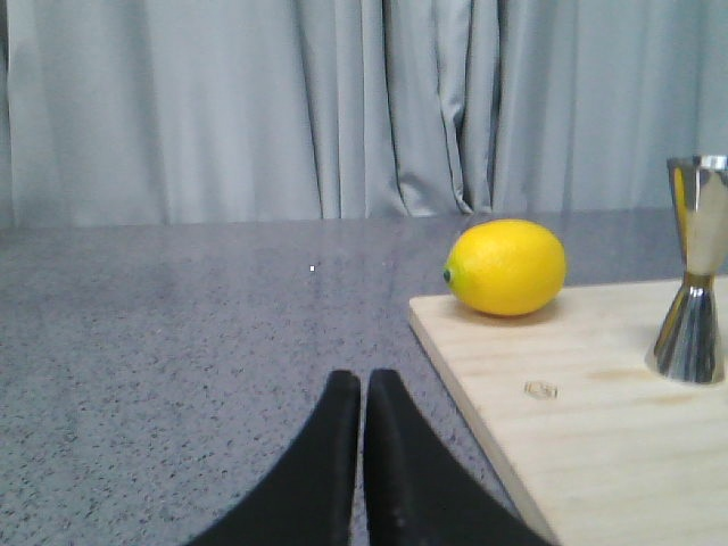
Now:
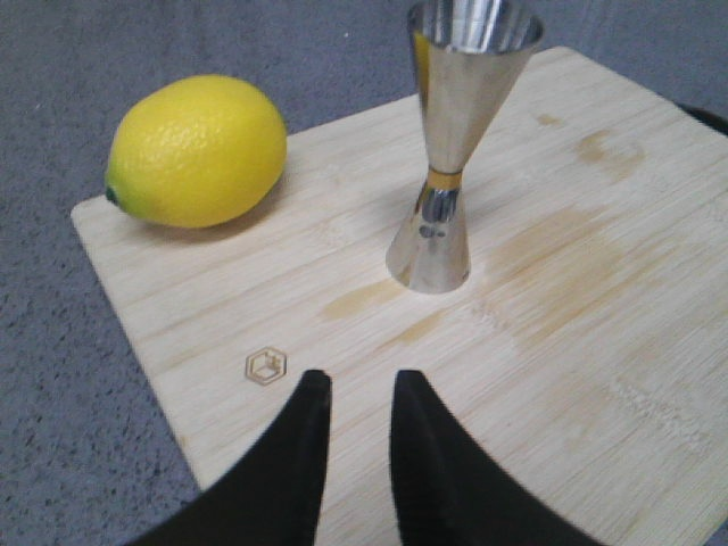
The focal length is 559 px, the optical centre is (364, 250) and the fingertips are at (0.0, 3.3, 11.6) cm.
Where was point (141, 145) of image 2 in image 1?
[473, 245]
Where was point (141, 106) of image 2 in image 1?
[473, 229]
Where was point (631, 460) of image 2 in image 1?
out of view
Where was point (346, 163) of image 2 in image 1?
[610, 306]
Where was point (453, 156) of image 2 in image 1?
[704, 256]
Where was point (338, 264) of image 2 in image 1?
[602, 354]
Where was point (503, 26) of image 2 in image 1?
out of view
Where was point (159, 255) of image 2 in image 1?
[466, 326]
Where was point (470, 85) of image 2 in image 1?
[718, 196]
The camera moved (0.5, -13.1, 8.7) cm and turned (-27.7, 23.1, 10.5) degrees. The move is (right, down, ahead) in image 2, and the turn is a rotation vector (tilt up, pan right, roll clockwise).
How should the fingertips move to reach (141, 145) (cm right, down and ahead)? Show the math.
Same point in image 1: (473, 245)
Lens distortion: small
With the camera's turn undone = (473, 245) rotated by (27.7, -23.1, -10.5) degrees = (209, -54)
Parallax in y = -54 - 145 = -199 px
Pixels from centre = -54 - 250 = -304 px
Depth = (focal length * move down - pixels from centre * move ahead) / parallax = (559 * (-13.1) - (-304) * 8.7) / (-199) = (-7322.9 - (-2644.8)) / (-199) = -4678.1 / (-199) = 23.5 cm
Right of the camera = (x - centre x) * depth / focal length = (141 - 364) * 23.5 / 559 = -9.4 cm
Down from the camera = (y - centre y) * depth / focal length = (145 - 250) * 23.5 / 559 = -4.4 cm
Offset = (right, down, depth) - fingertips = (-9.4, -4.4, 23.5) - (0.0, 3.3, 11.6) = (-9.4, -7.7, 11.9) cm
Is that point where the fingertips would close? no
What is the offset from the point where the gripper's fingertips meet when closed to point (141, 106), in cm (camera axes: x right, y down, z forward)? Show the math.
Same point in image 1: (473, 229)
Lens distortion: small
With the camera's turn undone = (473, 229) rotated by (27.7, -23.1, -10.5) degrees = (205, -76)
Parallax in y = -76 - 106 = -182 px
Pixels from centre = -76 - 250 = -326 px
Depth = (focal length * move down - pixels from centre * move ahead) / parallax = (559 * (-13.1) - (-326) * 8.7) / (-182) = (-7322.9 - (-2836.2)) / (-182) = -4486.7 / (-182) = 24.7 cm
Right of the camera = (x - centre x) * depth / focal length = (141 - 364) * 24.7 / 559 = -9.9 cm
Down from the camera = (y - centre y) * depth / focal length = (106 - 250) * 24.7 / 559 = -6.4 cm
Offset = (right, down, depth) - fingertips = (-9.9, -6.4, 24.7) - (0.0, 3.3, 11.6) = (-9.9, -9.7, 13.1) cm
Is that point where the fingertips would close? no
